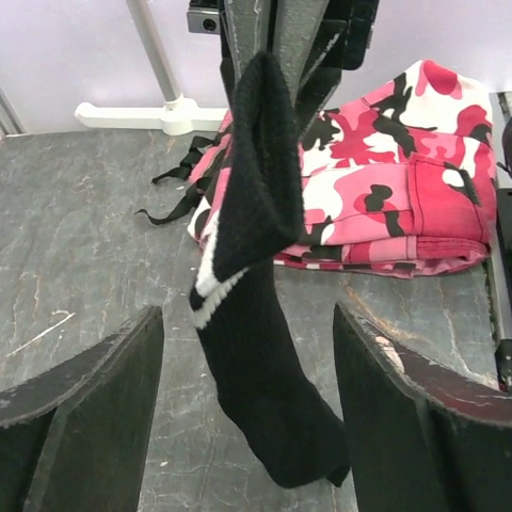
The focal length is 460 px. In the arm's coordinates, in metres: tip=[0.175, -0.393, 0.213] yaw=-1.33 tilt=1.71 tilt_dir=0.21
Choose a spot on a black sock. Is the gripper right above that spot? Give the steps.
Black sock: at (282, 431)
Where the gripper would land: (247, 315)
Gap right in the picture ≈ -0.001 m
Gap up in the picture ≈ -0.003 m
Picture right, in the arm's axes = (cos(yaw), sin(yaw)) = (cos(-1.33), sin(-1.33)) = (0.238, -0.971)
Picture up, in the arm's axes = (-sin(yaw), cos(yaw)) = (0.971, 0.238)
Move = gap right * picture right + gap up * picture up = -0.001 * (0.238, -0.971) + (-0.003) * (0.971, 0.238) = (-0.003, 0.000) m
New position = tip + move = (0.175, -0.393) + (-0.003, 0.000) = (0.172, -0.393) m
Length of the move = sqrt((-0.003)^2 + 0.000^2) = 0.003 m
Lined up (within 0.02 m)? 0.003 < 0.02, so yes
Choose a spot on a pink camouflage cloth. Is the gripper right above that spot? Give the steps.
Pink camouflage cloth: at (395, 149)
Where the gripper would land: (247, 315)
Gap right in the picture ≈ 0.122 m
Gap up in the picture ≈ 0.330 m
Picture right, in the arm's axes = (cos(yaw), sin(yaw)) = (cos(-1.33), sin(-1.33)) = (0.238, -0.971)
Picture up, in the arm's axes = (-sin(yaw), cos(yaw)) = (0.971, 0.238)
Move = gap right * picture right + gap up * picture up = 0.122 * (0.238, -0.971) + 0.330 * (0.971, 0.238) = (0.349, -0.040) m
New position = tip + move = (0.175, -0.393) + (0.349, -0.040) = (0.524, -0.433) m
Length of the move = sqrt(0.349^2 + (-0.040)^2) = 0.351 m
Lined up (within 0.02 m)? 0.351 >= 0.02, so no
